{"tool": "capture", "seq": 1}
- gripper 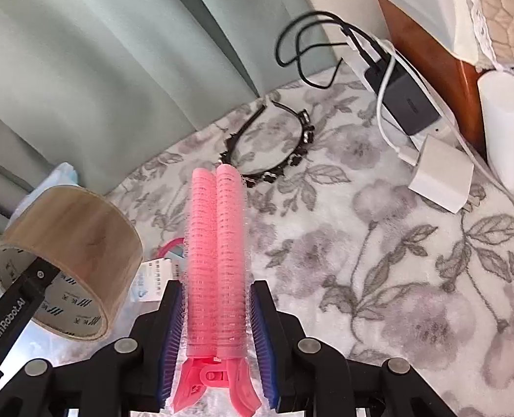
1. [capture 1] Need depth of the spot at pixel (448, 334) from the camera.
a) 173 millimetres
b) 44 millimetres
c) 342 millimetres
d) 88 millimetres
a
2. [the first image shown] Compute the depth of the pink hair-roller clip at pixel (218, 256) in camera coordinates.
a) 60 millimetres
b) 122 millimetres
b
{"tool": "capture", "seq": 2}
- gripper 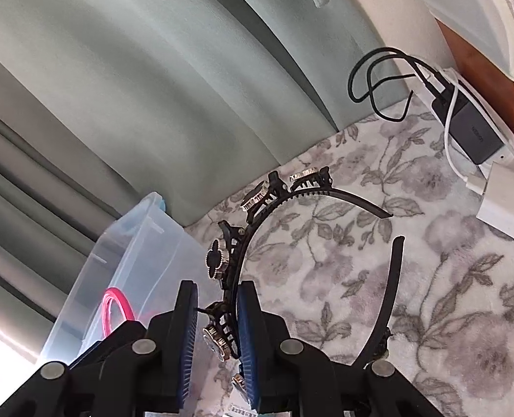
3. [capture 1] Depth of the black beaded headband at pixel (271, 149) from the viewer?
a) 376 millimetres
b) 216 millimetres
a
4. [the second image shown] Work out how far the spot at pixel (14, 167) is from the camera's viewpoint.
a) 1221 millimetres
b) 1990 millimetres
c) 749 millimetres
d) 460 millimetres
d
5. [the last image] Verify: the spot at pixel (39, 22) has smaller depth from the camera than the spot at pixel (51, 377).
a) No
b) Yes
a
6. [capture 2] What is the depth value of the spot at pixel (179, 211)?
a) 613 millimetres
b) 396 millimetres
a
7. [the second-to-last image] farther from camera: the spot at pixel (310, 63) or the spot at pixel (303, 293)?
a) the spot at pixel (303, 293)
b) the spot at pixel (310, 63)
b
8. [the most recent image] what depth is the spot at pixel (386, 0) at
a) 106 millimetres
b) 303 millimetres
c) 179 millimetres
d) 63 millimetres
b
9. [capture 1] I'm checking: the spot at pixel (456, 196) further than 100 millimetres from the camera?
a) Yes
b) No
a
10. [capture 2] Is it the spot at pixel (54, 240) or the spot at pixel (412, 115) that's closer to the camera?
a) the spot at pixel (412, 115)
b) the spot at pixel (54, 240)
a
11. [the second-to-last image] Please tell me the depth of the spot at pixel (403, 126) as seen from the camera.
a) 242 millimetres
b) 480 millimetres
a
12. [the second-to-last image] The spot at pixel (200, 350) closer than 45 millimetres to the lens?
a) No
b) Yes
a
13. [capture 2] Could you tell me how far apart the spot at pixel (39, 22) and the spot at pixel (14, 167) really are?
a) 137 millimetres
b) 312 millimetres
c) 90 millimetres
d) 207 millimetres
b
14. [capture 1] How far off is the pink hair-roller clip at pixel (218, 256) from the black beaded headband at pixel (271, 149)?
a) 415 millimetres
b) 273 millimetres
b
